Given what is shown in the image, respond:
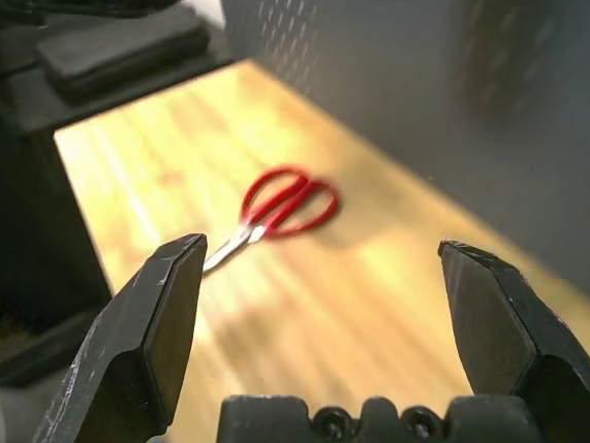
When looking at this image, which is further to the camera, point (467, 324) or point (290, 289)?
point (290, 289)

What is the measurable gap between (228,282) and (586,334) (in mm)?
258

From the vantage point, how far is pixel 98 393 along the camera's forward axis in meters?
0.069

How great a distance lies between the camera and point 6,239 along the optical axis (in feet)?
2.674

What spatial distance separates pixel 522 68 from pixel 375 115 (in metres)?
0.163

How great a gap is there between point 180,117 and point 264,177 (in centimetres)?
17.9

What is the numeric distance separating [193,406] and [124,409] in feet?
0.680

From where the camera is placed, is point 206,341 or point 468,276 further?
point 206,341

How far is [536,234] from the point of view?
0.306 meters

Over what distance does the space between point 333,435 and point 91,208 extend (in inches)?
16.28

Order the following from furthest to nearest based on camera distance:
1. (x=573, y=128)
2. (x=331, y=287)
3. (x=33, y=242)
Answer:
(x=33, y=242) > (x=331, y=287) > (x=573, y=128)

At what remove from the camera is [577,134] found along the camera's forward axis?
0.246 meters

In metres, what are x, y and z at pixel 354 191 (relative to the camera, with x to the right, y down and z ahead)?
(0.057, -0.029, 0.398)

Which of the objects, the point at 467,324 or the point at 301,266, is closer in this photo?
the point at 467,324

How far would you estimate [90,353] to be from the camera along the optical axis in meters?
0.076

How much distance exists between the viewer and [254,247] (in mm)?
363

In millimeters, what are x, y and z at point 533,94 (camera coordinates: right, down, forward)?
(149, -80, 258)

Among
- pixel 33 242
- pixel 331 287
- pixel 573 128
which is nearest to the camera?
pixel 573 128

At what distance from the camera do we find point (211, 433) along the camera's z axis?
0.251 m

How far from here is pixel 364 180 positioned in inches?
16.04

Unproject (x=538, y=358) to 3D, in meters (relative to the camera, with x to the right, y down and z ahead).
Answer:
(0.047, 0.026, 0.078)

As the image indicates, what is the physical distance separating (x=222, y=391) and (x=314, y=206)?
0.617 feet

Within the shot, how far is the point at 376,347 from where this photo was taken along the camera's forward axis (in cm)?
28.3
